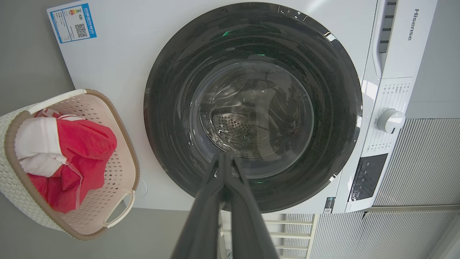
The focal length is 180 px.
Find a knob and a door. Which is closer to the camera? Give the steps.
Knob: at (391, 120), depth ~ 36.1 cm
Door: at (251, 108), depth ~ 41.2 cm
Compare the depths: 36.1 < 41.2
Closer to the camera: knob
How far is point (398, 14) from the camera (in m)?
0.299
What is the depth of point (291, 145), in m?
0.418
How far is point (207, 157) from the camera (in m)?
0.456
